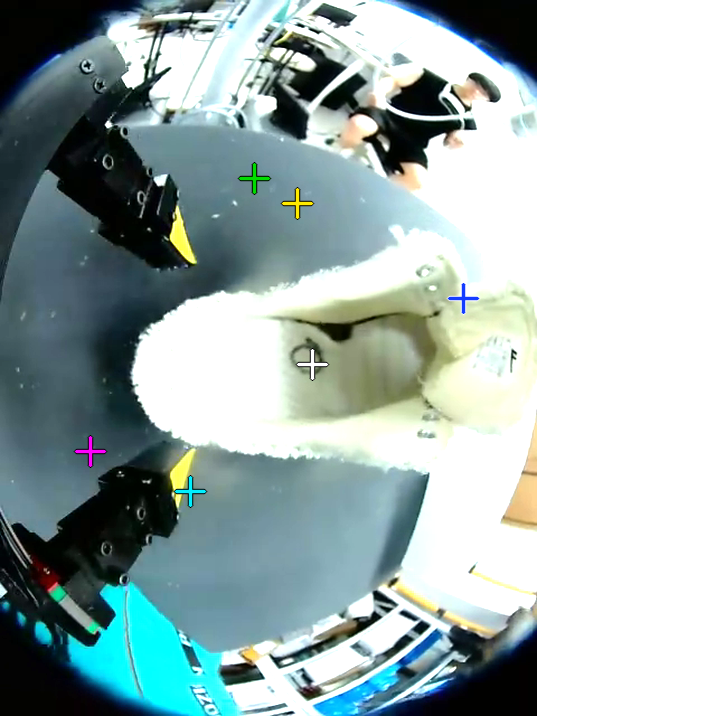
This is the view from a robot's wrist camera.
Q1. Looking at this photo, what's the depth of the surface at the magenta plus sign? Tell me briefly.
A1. Depth: 0.105m.

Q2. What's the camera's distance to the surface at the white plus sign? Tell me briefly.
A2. It's about 0.151m away.

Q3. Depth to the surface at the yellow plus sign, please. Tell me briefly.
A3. Its depth is about 0.156m.

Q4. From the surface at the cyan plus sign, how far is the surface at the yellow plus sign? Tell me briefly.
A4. Somewhere around 0.222m.

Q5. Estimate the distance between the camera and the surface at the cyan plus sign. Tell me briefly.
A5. I'd estimate 0.131m.

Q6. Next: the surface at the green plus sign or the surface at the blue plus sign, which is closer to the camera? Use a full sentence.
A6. The closer one is the surface at the blue plus sign.

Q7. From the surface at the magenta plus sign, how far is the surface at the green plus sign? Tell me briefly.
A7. My estimate is 0.219m.

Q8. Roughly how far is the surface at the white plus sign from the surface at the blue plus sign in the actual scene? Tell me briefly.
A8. Best guess: 0.103m.

